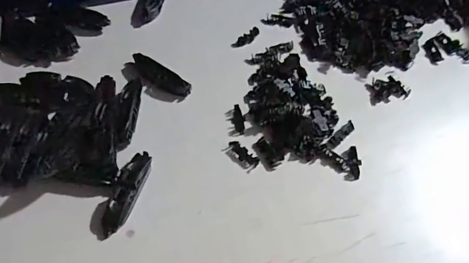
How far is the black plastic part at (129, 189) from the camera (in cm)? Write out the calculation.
Edge pixels: (144, 151), (104, 238)
Physical size ≈ 8.6 cm
Size in the image = √((144 - 104)² + (238 - 151)²) = 96 px
Focal length ≈ 400 px
Distance = focal length × physical size / size in the image = 400 × 8.6 / 96 = 35.8 cm
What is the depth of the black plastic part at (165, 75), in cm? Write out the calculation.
Edge pixels: (132, 57), (190, 93)
Physical size ≈ 7.3 cm
Size in the image = √((190 - 132)² + (93 - 57)²) = 68 px
Distance = focal length × physical size / size in the image = 400 × 7.3 / 68 = 42.9 cm
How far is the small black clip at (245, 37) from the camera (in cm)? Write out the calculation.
Edge pixels: (232, 47), (259, 29)
Physical size ≈ 3.9 cm
Size in the image = √((259 - 232)² + (47 - 29)²) = 32 px
Distance = focal length × physical size / size in the image = 400 × 3.9 / 32 = 48.8 cm
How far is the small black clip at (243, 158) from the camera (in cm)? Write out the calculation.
Edge pixels: (228, 143), (256, 166)
Physical size ≈ 3.6 cm
Size in the image = √((256 - 228)² + (166 - 143)²) = 36 px
Distance = focal length × physical size / size in the image = 400 × 3.6 / 36 = 40.0 cm
